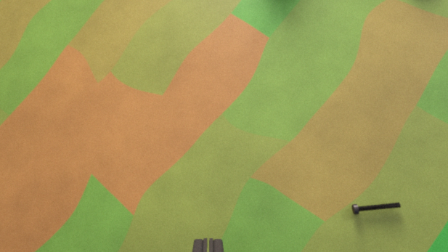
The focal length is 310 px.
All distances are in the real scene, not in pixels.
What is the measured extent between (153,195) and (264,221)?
74mm

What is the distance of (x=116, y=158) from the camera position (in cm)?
21.5

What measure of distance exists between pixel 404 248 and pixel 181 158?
140 mm

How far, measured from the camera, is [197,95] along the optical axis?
218mm

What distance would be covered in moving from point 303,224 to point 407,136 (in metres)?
0.081

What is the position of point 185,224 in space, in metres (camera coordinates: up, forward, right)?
(-0.061, 0.193, -0.024)

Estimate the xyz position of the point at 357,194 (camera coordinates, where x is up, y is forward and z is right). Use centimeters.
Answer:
(-4.0, 18.0, 7.8)

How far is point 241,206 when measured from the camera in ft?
0.624

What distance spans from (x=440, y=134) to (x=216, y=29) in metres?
0.161

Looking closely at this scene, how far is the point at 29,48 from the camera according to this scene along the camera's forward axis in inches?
10.24

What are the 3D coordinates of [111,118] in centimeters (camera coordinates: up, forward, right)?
(0.5, 22.6, -8.2)

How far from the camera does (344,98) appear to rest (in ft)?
0.651

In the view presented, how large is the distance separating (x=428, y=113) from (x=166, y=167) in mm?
166

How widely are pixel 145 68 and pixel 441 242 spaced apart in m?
0.216

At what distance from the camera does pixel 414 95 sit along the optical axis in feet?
0.626

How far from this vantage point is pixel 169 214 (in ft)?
0.646

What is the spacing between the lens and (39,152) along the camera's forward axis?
0.228 metres

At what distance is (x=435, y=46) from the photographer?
0.648ft
